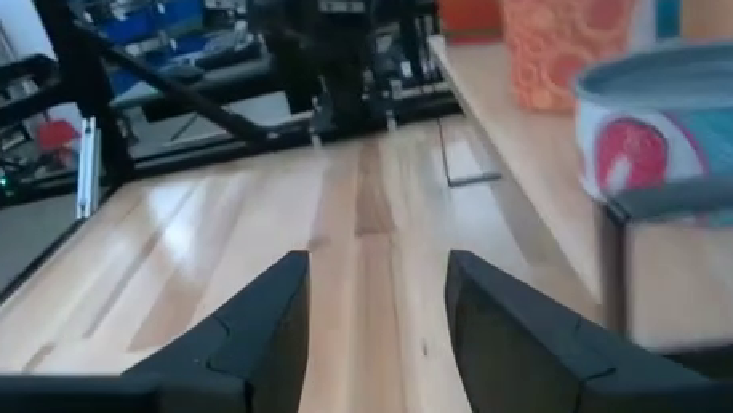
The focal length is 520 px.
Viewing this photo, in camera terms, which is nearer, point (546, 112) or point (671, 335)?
point (671, 335)

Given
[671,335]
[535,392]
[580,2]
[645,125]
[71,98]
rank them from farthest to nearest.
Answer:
[71,98]
[580,2]
[645,125]
[671,335]
[535,392]

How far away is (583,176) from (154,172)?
727 mm

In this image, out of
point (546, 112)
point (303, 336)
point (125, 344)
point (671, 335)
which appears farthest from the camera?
point (125, 344)

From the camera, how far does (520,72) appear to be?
0.245m

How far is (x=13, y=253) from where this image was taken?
0.618 meters

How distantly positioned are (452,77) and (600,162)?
0.647ft

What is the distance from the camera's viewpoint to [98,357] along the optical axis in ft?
1.285

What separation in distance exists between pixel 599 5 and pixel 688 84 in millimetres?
66

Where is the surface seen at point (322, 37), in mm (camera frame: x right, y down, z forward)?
(-47, -177, 536)

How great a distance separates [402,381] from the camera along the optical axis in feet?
1.041

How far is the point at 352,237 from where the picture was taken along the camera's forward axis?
0.486m

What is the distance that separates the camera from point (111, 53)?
724 millimetres

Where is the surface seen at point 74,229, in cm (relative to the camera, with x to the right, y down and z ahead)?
(-38.1, 3.0, 65.2)

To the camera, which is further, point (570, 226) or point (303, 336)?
point (570, 226)

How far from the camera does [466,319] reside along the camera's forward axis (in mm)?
94

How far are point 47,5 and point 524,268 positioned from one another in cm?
68.0

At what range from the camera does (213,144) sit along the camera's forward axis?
0.799 m

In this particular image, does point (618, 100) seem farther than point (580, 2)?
No

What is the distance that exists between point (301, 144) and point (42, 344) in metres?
0.438

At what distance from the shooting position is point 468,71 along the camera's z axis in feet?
1.147

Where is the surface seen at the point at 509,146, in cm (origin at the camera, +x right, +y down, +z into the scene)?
(6.0, -2.6, 22.5)

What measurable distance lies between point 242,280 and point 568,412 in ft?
1.358
